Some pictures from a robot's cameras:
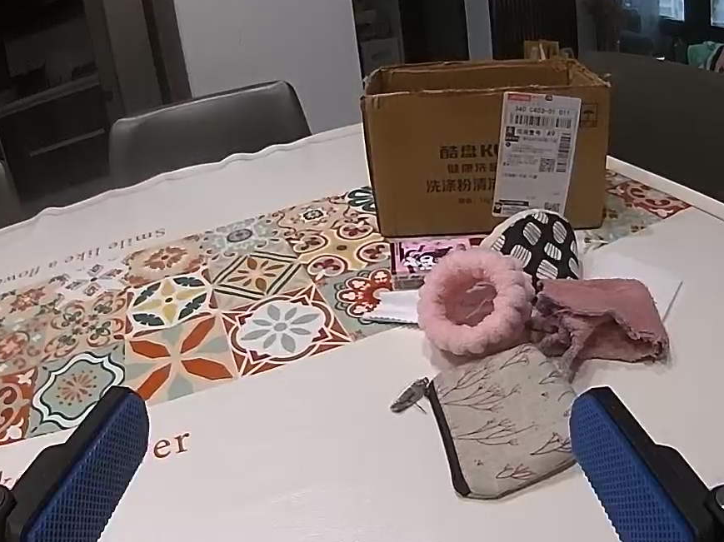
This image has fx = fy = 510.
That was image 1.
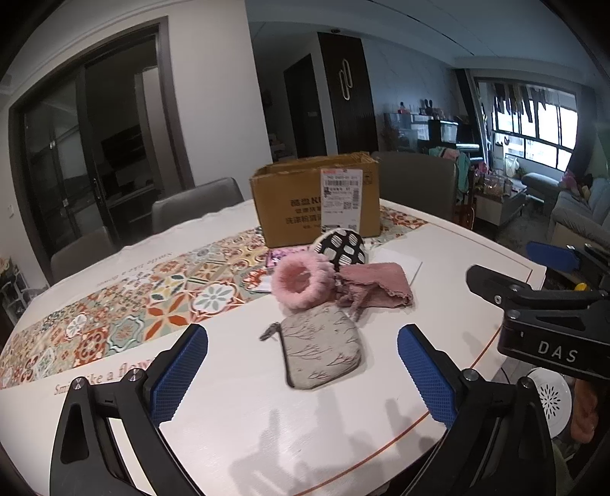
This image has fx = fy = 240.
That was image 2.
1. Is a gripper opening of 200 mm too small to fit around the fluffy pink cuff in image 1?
Nope
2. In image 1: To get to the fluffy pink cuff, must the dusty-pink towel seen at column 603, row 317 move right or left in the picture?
Left
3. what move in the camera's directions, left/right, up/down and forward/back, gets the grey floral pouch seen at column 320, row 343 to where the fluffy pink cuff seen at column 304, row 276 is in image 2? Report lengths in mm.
17 mm left, then 67 mm up, then 62 mm forward
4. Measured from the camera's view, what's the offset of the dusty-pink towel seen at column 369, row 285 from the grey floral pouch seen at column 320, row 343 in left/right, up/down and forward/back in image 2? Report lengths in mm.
63 mm right, then 57 mm up, then 43 mm forward
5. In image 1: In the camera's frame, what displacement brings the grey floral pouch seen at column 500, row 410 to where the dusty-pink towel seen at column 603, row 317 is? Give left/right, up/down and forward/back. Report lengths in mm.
79 mm right, then 50 mm up, then 28 mm forward
